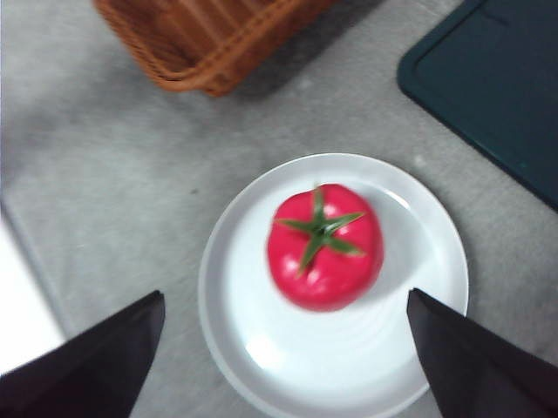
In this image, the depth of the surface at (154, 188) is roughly 0.36 meters.
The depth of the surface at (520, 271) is 0.26 meters.
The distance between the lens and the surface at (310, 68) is 0.36 meters.
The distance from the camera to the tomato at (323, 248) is 0.23 meters.
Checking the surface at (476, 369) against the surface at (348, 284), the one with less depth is the surface at (476, 369).
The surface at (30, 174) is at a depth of 0.40 meters.
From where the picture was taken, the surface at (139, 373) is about 0.11 meters away.
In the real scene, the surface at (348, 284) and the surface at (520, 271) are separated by 0.12 meters, point to point.
